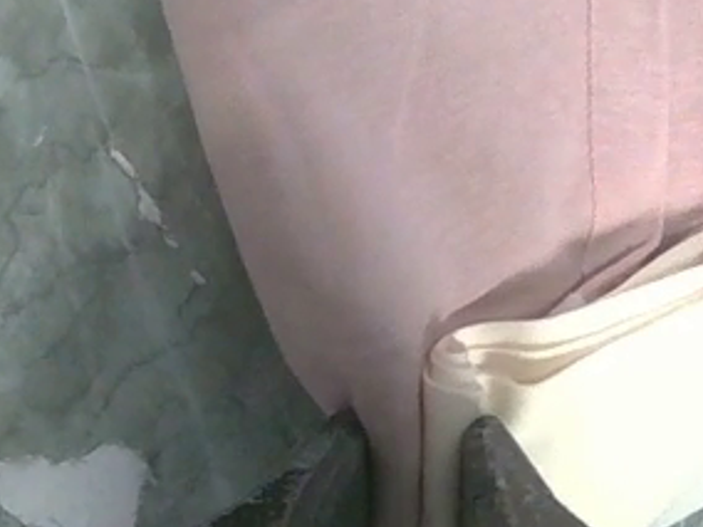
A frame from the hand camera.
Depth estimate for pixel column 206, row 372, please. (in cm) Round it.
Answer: 14 cm
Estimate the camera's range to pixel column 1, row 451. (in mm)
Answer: 129 mm
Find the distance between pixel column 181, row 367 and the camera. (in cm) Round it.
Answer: 14 cm
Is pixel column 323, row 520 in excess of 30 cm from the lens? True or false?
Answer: False
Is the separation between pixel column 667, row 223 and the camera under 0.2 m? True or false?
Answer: True
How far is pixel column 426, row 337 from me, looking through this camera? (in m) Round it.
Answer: 0.14 m
